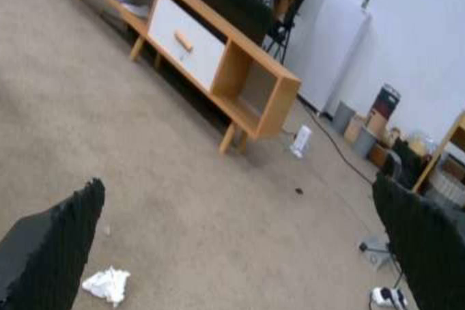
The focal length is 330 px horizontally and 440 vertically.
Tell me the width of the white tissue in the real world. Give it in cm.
Approximately 7.7 cm.
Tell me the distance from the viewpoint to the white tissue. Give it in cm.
Approximately 71.9 cm.
